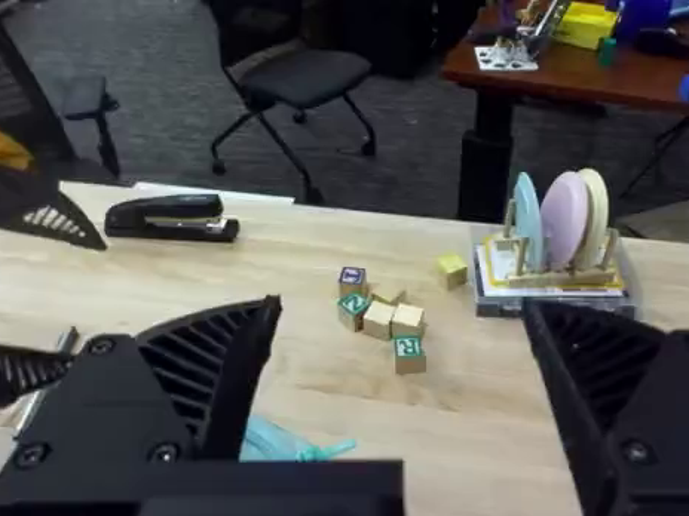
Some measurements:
[request] What is the longest dimension of the black stapler seen at 180,217? In inches, please.
[reply] About 6.2 inches.
[request] How far does the black stapler seen at 180,217 lie from the point of view of this shot? In inches, please.
[reply] About 29.0 inches.
